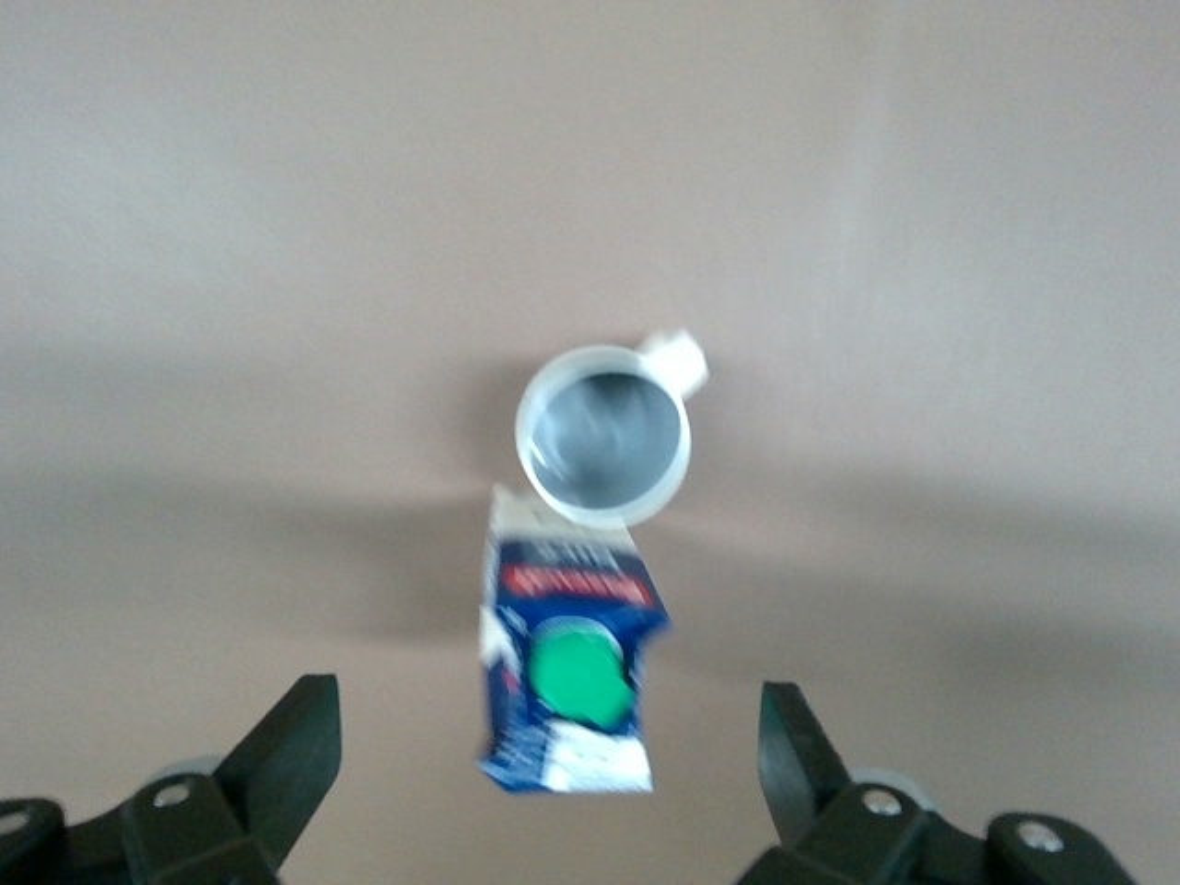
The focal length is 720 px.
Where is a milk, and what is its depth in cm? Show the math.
Position in the image: (568, 673)
Edge pixels: (481, 637), (643, 648)
Size in pixels = sqrt((643 - 481)^2 + (648 - 637)^2) = 162 px
Physical size: about 6.4 cm
Distance from the camera = focal length * physical size / size in pixels = 720 * 6.4 / 162 = 28.4 cm
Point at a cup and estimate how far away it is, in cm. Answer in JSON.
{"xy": [603, 434], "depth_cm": 43.4}
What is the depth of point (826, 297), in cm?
43.6
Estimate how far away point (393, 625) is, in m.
0.45
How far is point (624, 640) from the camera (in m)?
0.27
